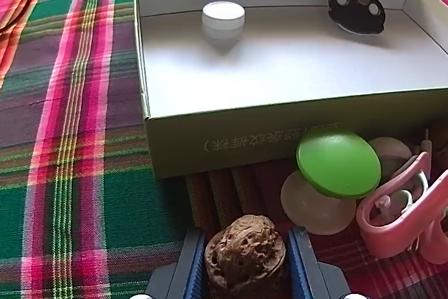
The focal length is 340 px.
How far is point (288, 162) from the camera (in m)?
0.16
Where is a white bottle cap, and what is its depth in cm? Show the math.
Location: (222, 18)
Edge pixels: (202, 20), (244, 22)
Size in pixels = √((244 - 202)² + (22 - 20)²) = 42 px
Physical size ≈ 2.6 cm
Depth = focal length · physical size / size in pixels = 340 · 2.6 / 42 = 21.0 cm
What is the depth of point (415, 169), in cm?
13.1
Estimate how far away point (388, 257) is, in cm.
13.0
